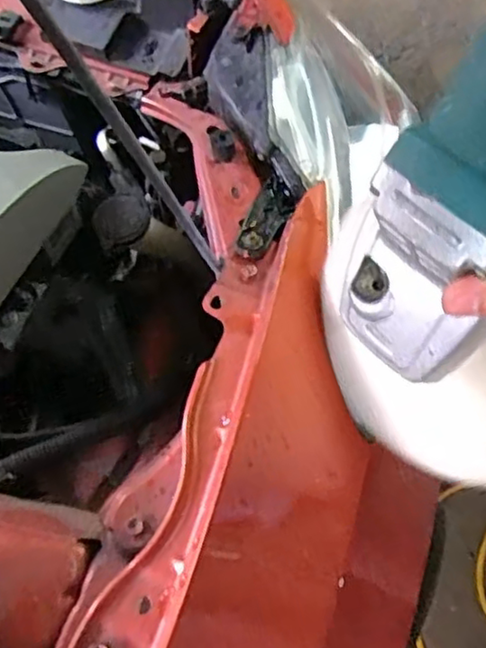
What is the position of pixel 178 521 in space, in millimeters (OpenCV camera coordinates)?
(-38, 116, 409)

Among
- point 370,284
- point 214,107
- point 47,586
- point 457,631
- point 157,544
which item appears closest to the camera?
point 370,284

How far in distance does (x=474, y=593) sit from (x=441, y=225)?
3.455 ft

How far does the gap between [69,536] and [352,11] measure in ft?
4.62

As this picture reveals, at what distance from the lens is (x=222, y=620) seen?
420 millimetres

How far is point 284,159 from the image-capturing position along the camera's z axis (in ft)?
1.87

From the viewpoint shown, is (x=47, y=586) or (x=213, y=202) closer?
(x=47, y=586)

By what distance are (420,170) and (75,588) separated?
13.10 inches

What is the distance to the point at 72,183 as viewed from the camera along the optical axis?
621 mm

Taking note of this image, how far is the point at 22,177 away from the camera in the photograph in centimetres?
59.1

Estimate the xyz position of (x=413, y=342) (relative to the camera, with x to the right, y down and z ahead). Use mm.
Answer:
(87, 9, 339)

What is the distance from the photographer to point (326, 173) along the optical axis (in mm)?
564

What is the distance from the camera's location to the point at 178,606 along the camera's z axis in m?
0.37

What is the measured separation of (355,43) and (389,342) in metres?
0.41

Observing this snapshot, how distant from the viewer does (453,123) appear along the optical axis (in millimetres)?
292

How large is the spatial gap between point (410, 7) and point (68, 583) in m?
1.46

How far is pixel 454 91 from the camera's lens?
0.967ft

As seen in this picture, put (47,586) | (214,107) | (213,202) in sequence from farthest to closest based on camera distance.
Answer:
1. (214,107)
2. (213,202)
3. (47,586)

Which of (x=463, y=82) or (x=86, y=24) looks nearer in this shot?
(x=463, y=82)

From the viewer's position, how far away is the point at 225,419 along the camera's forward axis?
0.44 m

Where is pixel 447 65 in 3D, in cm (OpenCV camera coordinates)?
(45.3, -57.3, 142.3)

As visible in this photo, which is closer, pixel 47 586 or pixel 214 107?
pixel 47 586

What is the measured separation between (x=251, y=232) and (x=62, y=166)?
20.5 centimetres
